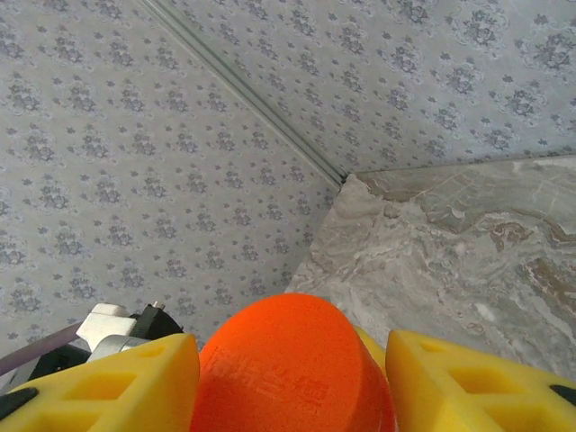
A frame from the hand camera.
Please tell me the depth of the surface at 70,278 as seen from the camera. -> 64.1 cm
the surface at 415,265 or the surface at 236,367 nearer to camera -> The surface at 236,367
Please identify which of the surface at 242,345 and the surface at 99,205 is nearest the camera. -> The surface at 242,345
I'd like the distance from the camera to the surface at 234,381. -> 8.9 cm
What distance separates the surface at 512,115 from the camera? -> 51.1 cm
Determine the distance from the surface at 70,278 to the surface at 234,381. -> 67.8 cm
